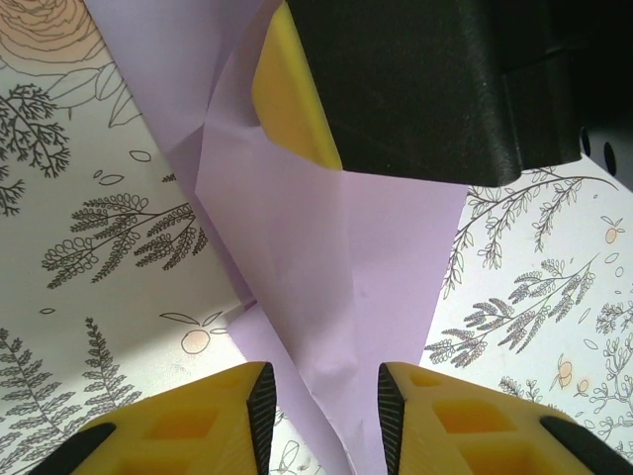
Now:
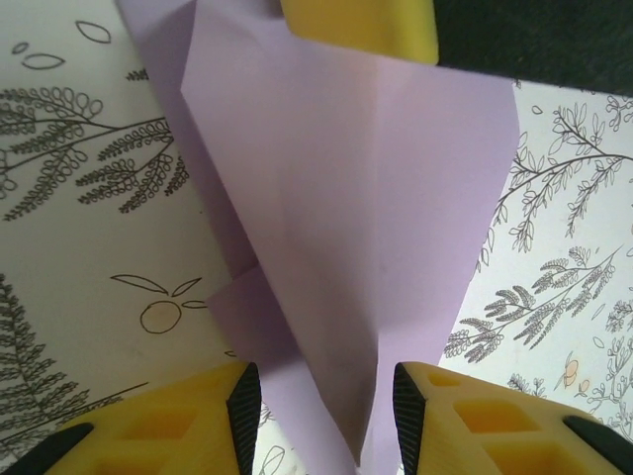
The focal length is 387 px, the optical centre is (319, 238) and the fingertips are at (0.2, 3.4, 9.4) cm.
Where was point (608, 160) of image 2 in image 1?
[567, 182]
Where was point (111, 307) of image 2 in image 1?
[161, 336]
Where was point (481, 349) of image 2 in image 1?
[466, 355]
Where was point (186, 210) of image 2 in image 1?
[207, 264]
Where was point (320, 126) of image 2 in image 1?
[300, 193]
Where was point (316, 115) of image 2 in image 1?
[296, 185]
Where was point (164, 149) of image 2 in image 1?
[190, 224]
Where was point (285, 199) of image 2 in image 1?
[274, 248]
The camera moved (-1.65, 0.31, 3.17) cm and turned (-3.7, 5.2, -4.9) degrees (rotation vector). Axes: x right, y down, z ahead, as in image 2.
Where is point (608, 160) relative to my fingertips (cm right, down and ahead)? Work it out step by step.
Match in image 1: (567, 182)
Lens distortion: small
Without the rotation = (567, 182) rotated by (3.7, -5.2, 4.9) degrees = (527, 179)
Shift in x = 527 - 608 = -81 px
Pixels from centre = 527 - 319 = 208 px
Depth = (focal length * move right - pixels from centre * move ahead) / shift = (387 * (-1.65) - 208 * 3.17) / (-81) = (-638.55 - 659.36) / (-81) = -1297.91 / (-81) = 16.0 cm
Right of the camera ≈ 12.1 cm
Down from the camera ≈ -3.2 cm
From the fingertips = (right, down, depth) - fingertips = (12.1, -3.2, 16.0) - (0.2, 3.4, 9.4) = (11.9, -6.6, 6.6) cm
Between the fingers? no
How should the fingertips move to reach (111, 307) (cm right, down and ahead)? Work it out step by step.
Match in image 1: (161, 336)
Lens distortion: small
Without the rotation = (161, 336) rotated by (3.7, -5.2, 4.9) degrees = (114, 298)
Shift in y = 298 - 307 = -9 px, too small to triangulate
Estimated depth ≈ 8.2 cm
Right of the camera = (x - centre x) * depth / focal length = (111 - 319) * 8.2 / 387 = -4.4 cm
Down from the camera = (y - centre y) * depth / focal length = (307 - 238) * 8.2 / 387 = 1.5 cm
From the fingertips = (right, down, depth) - fingertips = (-4.4, 1.5, 8.2) - (0.2, 3.4, 9.4) = (-4.6, -1.9, -1.2) cm
Between the fingers? no
